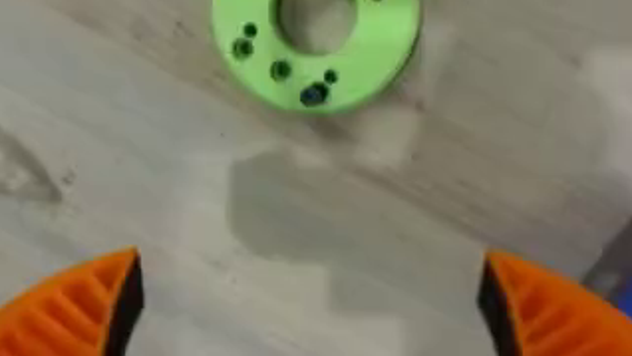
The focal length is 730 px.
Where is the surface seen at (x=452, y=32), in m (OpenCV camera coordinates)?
(0.059, -0.063, 0.325)

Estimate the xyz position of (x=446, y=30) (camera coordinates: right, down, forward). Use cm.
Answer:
(5.7, -6.4, 32.5)

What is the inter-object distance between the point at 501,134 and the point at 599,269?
0.079m

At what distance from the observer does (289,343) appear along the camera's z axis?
365mm

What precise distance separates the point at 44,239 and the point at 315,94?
0.532 ft

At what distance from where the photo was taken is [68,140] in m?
0.354

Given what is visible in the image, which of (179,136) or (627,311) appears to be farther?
(179,136)

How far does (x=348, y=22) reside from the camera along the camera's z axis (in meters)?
0.326

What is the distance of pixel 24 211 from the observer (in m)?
0.364

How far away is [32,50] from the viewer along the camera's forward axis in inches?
13.66

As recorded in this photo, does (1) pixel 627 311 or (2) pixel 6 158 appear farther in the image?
(2) pixel 6 158

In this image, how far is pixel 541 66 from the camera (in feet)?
1.063

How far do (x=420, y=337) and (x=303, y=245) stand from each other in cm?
7.4

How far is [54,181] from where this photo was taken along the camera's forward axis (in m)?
0.359

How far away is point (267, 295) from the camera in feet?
1.183

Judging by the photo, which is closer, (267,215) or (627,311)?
(627,311)

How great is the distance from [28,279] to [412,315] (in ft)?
0.650

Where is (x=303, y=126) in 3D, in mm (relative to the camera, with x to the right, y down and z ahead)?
(-6, -24, 341)

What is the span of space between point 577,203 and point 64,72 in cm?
24.7

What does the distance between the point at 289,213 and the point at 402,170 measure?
0.058 m

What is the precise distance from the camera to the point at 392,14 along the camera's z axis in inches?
12.04
